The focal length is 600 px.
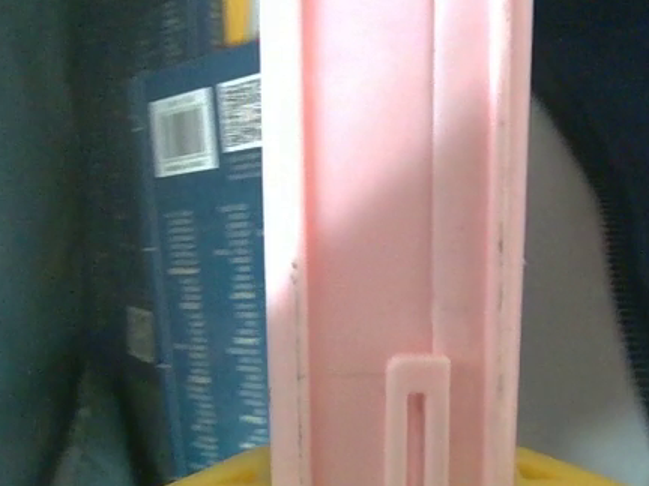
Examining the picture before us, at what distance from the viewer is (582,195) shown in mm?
162

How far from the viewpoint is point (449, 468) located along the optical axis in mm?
59

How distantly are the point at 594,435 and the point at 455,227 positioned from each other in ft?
0.437

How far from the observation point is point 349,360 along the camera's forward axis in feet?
0.195

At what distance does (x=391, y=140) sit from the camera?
5.8 cm

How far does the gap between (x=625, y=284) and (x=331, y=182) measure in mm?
119

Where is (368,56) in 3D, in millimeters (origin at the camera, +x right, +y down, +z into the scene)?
(4, -18, 58)

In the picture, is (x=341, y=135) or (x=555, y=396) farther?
(x=555, y=396)

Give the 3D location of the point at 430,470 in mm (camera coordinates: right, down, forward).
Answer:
(11, 23, 59)

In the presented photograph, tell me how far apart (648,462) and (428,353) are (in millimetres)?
125

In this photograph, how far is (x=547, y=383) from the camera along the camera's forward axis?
173mm

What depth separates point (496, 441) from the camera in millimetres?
59

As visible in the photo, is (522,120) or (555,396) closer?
(522,120)

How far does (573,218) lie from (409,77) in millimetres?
124

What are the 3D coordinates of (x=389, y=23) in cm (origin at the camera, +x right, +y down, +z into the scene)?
(0.6, -2.1, 5.8)

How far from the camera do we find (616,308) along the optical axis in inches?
5.99

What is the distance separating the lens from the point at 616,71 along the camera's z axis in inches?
5.78

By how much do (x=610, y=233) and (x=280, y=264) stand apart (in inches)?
4.85

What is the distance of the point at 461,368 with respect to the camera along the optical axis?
0.192 ft
